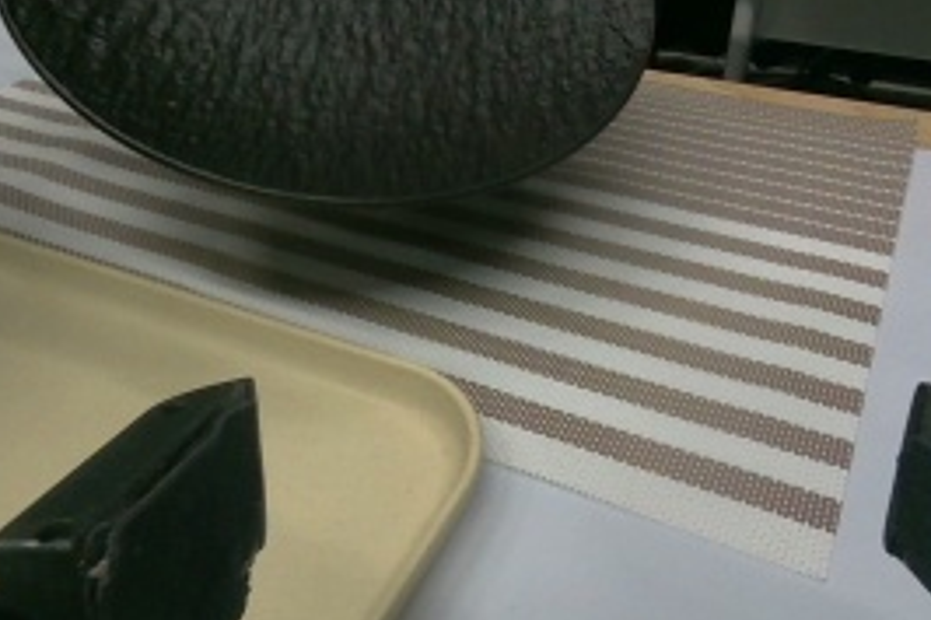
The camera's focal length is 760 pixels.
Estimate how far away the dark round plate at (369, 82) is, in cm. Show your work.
True size ≈ 18.6 cm
Edge pixels: (50, 82), (635, 82)
Size in the image = 635 - 50 = 585 px
Depth = focal length * true size / size in the image = 760 * 18.6 / 585 = 24.2 cm
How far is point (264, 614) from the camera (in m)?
0.170
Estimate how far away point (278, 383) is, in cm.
22.5
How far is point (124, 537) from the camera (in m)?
0.063
